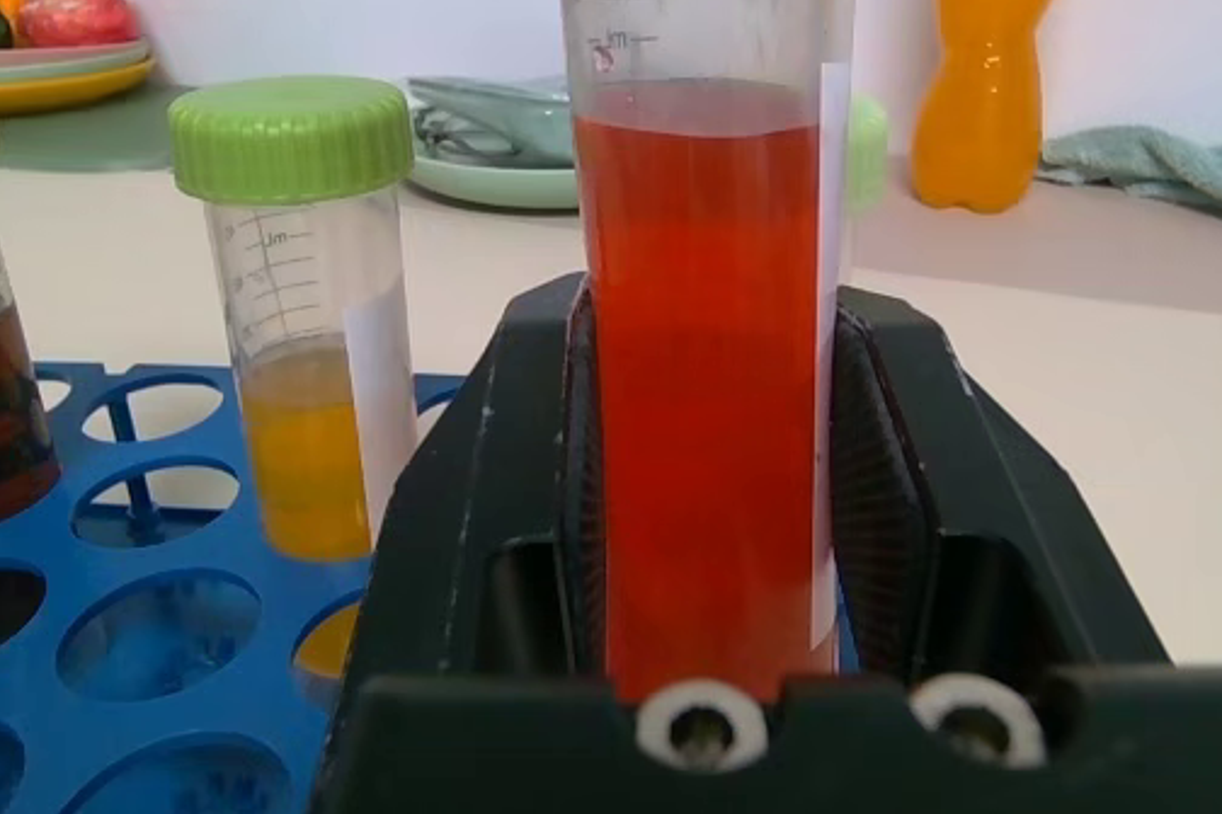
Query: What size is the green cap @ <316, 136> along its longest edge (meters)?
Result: approx. 0.032 m
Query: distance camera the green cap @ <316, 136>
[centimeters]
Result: approx. 12.5 cm
